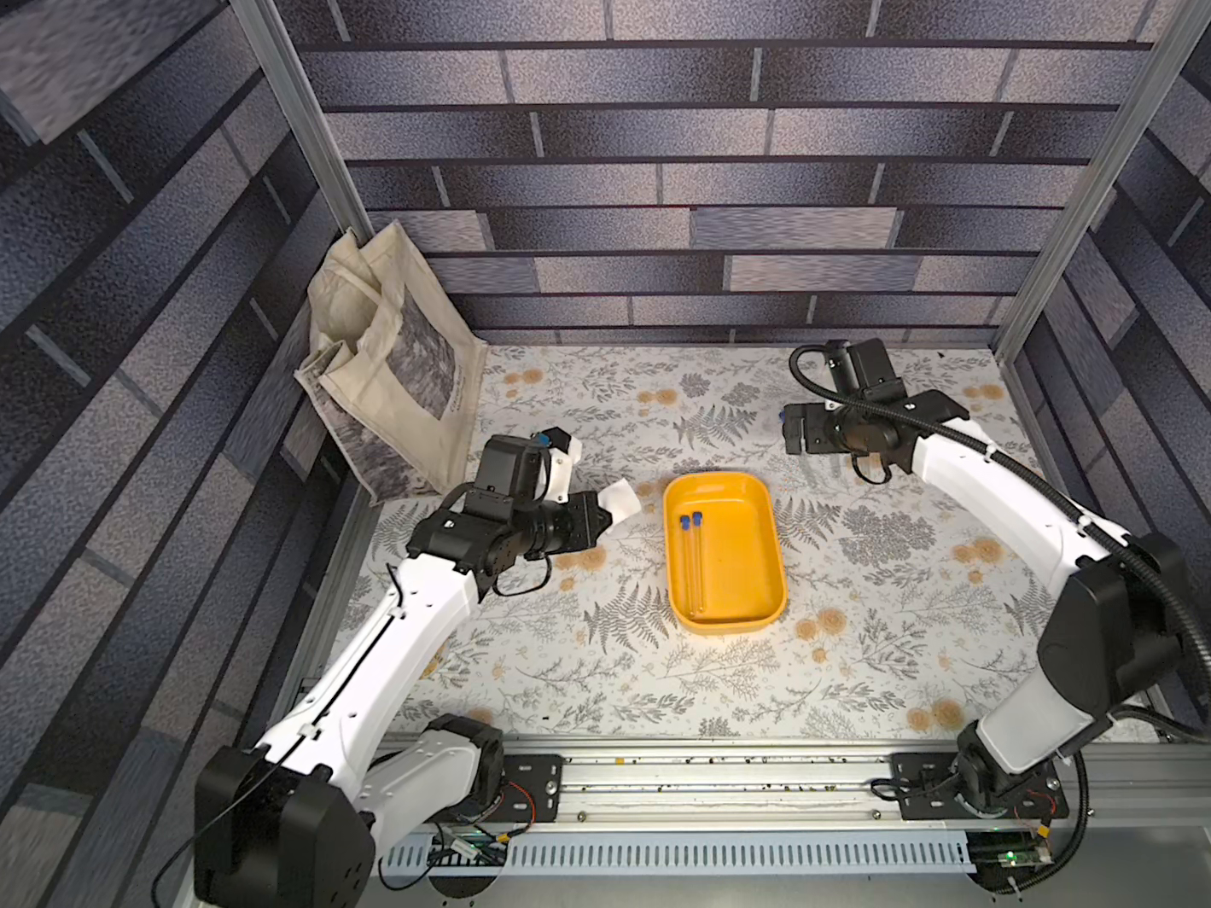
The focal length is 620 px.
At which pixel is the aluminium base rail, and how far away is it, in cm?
(677, 794), 76.6 cm
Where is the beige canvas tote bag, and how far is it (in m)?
(392, 369), 0.922 m
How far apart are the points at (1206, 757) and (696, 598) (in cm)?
68.1
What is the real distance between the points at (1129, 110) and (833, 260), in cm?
46.5
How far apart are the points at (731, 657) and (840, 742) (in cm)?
17.0
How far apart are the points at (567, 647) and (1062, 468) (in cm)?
89.7
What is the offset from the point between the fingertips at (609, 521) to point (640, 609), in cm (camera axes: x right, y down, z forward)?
3.4, 14.7, 9.8
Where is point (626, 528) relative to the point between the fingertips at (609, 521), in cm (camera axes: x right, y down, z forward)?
0.7, 4.5, 18.0
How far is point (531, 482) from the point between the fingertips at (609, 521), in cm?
18.8
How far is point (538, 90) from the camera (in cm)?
89.3
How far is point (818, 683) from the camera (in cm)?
83.7
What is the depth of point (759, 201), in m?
1.044
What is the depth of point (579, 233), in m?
1.082
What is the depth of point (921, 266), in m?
1.141
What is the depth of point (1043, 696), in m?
0.550
